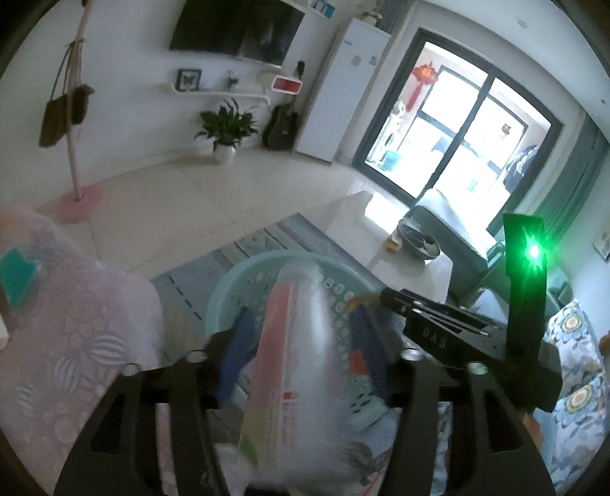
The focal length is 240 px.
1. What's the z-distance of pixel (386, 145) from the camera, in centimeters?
Pixel (386, 145) sits about 327.2 centimeters away.
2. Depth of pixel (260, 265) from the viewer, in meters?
Roughly 0.327 meters.
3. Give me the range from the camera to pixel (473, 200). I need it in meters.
2.246 meters, roughly.
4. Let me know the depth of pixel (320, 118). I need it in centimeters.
215.6 centimeters, roughly.
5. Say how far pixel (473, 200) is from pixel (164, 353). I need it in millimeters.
The distance is about 3079 millimeters.
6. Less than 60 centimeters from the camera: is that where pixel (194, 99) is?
no
